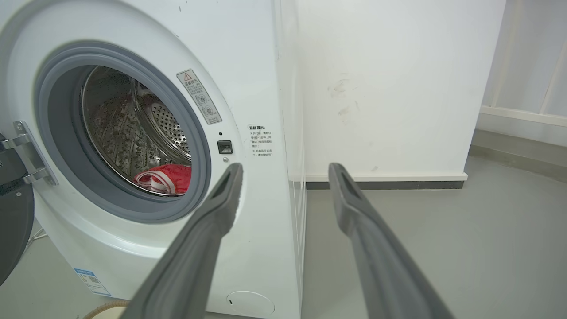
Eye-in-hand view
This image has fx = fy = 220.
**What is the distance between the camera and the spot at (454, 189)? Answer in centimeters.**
93.6 cm

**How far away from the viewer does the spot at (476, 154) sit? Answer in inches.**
46.5 in

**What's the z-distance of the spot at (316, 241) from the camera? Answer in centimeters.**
77.2 cm

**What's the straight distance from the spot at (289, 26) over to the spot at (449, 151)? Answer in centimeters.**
84.4 cm

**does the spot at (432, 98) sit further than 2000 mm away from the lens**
no

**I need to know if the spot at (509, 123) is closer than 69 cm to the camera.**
no

